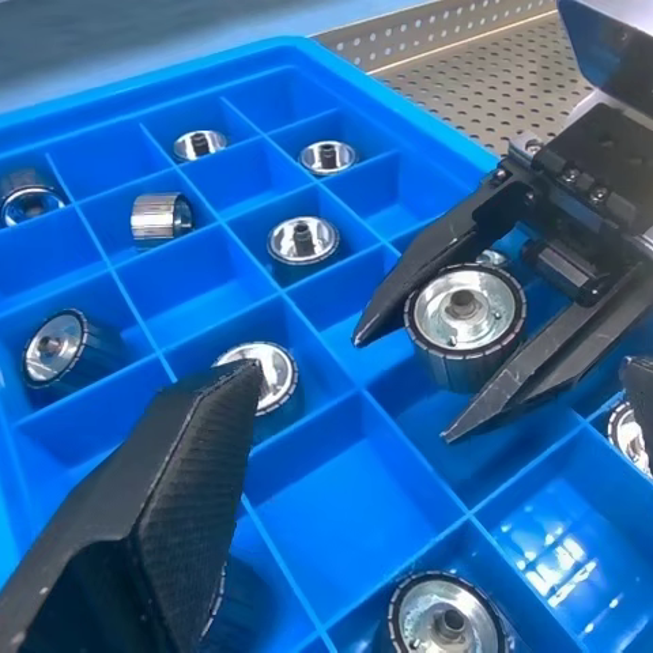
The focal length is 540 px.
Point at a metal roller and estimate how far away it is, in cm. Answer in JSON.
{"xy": [467, 316], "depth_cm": 16.0}
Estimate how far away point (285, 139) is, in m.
0.30
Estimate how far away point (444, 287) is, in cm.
16.8
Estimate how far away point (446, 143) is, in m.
0.25
